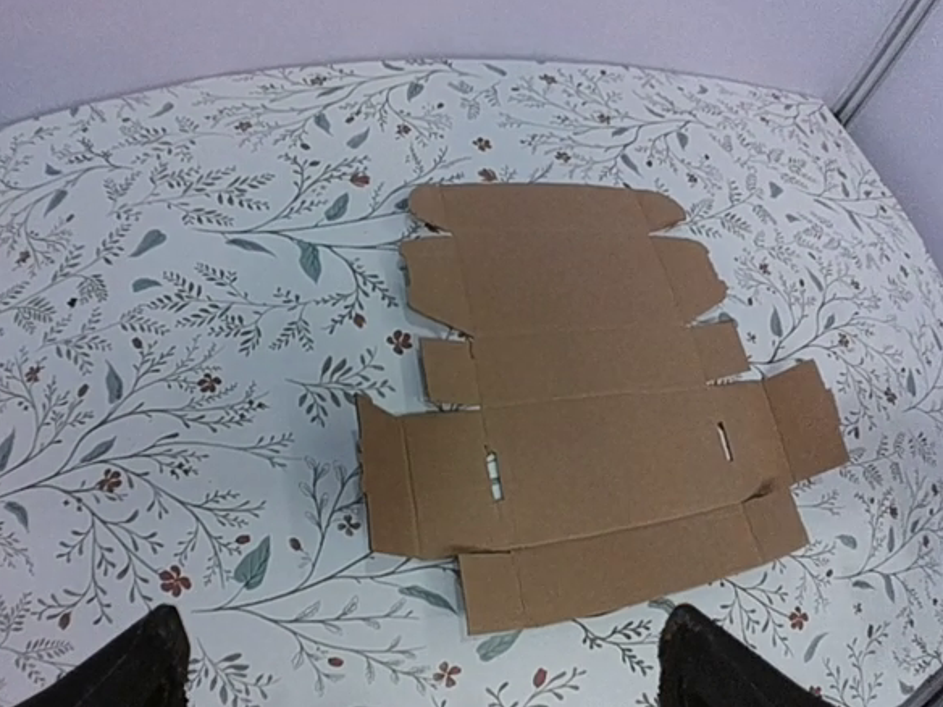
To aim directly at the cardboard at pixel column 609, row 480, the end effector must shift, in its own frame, down.
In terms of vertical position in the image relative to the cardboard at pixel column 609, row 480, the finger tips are further down.
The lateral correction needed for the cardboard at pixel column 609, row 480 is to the right.
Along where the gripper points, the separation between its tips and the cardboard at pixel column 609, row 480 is 0.21 m.
